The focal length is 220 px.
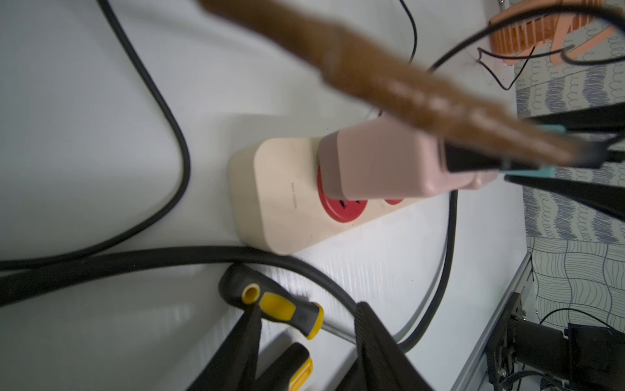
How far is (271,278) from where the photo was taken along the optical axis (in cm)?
11.1

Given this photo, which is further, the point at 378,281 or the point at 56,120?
the point at 378,281

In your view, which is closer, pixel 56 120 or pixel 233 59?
pixel 56 120

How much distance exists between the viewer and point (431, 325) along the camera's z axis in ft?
0.716

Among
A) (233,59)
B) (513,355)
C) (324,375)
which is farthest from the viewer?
(513,355)

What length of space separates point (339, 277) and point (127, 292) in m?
0.107

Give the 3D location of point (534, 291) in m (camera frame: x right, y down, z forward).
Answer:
(0.551, 0.229, 0.534)

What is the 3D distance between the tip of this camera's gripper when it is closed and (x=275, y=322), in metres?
0.018

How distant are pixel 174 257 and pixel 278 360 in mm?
70

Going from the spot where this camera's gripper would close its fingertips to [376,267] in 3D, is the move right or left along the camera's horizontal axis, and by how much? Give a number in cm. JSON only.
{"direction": "right", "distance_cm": 5.1}

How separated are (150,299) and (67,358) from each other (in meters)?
0.024

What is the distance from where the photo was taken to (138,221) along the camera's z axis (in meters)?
0.080

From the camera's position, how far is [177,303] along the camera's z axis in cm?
8.7

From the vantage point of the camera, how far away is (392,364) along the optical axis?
0.062m

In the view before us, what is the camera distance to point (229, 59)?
0.332 ft

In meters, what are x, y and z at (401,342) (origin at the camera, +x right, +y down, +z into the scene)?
(0.076, 0.118, 0.181)

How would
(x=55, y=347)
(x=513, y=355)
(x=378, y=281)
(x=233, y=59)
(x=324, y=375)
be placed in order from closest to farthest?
1. (x=55, y=347)
2. (x=233, y=59)
3. (x=324, y=375)
4. (x=378, y=281)
5. (x=513, y=355)

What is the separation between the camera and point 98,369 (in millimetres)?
73

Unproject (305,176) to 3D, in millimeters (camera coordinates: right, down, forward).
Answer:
(-2, -6, 94)

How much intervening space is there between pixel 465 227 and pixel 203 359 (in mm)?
311

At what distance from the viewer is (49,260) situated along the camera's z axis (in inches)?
2.59

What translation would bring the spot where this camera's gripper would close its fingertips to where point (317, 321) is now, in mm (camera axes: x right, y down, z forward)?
(4, 12, 17)

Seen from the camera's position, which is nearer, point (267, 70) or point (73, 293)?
point (73, 293)

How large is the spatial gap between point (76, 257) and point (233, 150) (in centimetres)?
6.3

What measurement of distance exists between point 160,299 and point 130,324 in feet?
0.035

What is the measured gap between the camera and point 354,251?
0.151 m

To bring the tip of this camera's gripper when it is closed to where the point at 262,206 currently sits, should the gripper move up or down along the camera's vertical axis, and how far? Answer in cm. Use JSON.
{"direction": "up", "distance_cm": 4.5}
